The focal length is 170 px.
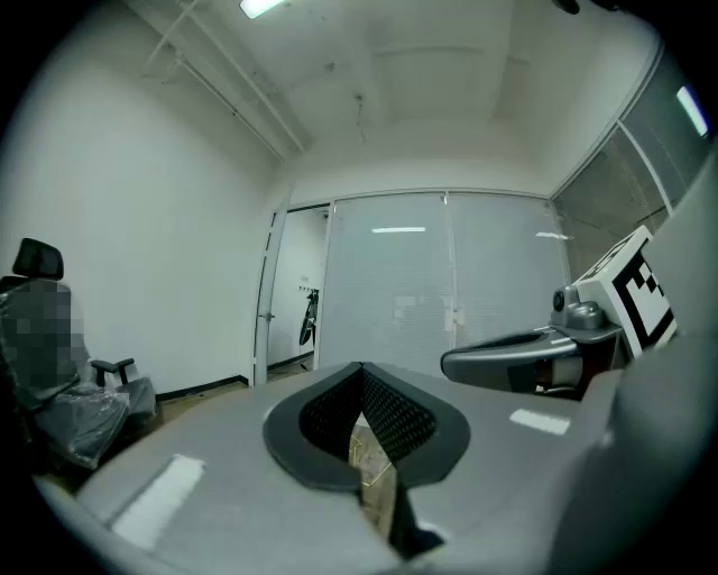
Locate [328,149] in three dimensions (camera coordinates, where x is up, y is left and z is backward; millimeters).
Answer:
(1853, 433, -1924)

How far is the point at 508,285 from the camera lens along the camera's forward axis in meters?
1.15

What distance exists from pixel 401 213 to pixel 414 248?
37.6 cm

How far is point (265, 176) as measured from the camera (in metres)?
2.01

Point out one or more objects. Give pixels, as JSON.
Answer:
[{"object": "glass door", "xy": [266, 286]}]

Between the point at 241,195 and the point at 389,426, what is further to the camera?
the point at 241,195

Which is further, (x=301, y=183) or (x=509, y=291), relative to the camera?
(x=301, y=183)

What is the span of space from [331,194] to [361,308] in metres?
1.30

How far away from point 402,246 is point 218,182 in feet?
6.88

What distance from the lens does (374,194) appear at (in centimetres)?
160.8

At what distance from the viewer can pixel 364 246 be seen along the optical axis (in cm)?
156.2

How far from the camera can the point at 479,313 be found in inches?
47.18

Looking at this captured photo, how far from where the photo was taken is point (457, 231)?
1.34 meters

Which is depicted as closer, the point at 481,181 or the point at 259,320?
the point at 481,181

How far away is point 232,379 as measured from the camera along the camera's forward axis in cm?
159.0

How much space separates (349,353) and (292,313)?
3.279 ft

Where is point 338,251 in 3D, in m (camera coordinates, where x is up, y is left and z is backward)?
(0.341, 0.213, -1.630)

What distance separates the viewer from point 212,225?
1405 millimetres
